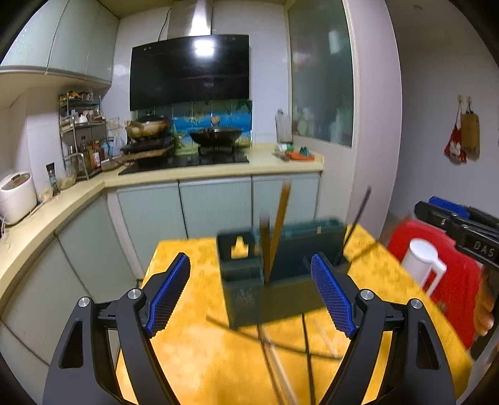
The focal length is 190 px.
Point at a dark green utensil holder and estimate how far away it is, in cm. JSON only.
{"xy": [243, 280], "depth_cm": 24.0}
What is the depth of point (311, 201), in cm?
105.4
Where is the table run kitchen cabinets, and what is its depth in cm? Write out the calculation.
Location: (215, 202)
Edge pixels: (183, 210), (251, 205)
Size in pixels = √((251 - 183)² + (210 - 205)²) = 68 px
True size ≈ 35.2 cm
Depth = focal length · true size / size in pixels = 190 · 35.2 / 68 = 98.4 cm
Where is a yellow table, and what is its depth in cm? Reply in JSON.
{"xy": [193, 358], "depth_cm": 22.7}
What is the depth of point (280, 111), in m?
1.305
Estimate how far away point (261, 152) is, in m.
1.269
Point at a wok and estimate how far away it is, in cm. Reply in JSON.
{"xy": [215, 135], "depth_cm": 95.8}
